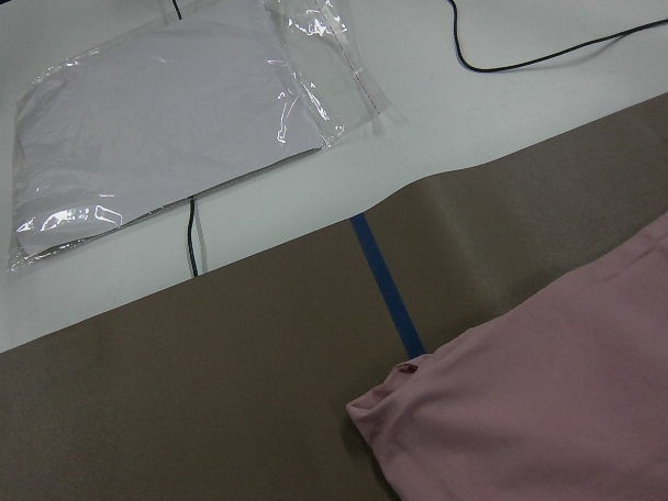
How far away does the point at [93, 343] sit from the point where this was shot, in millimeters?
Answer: Looks like 340 mm.
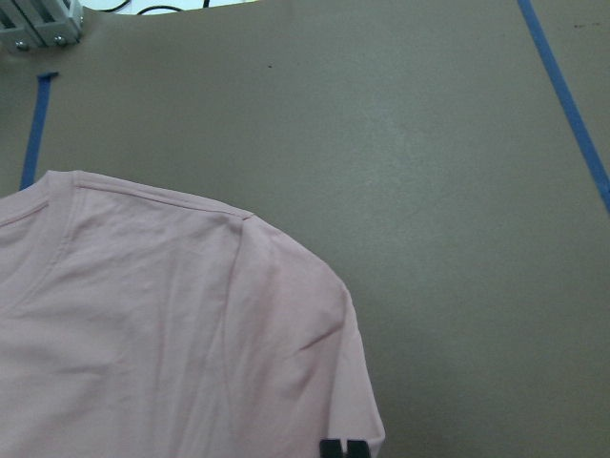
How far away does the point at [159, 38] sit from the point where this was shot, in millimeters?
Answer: Looks like 375 mm.
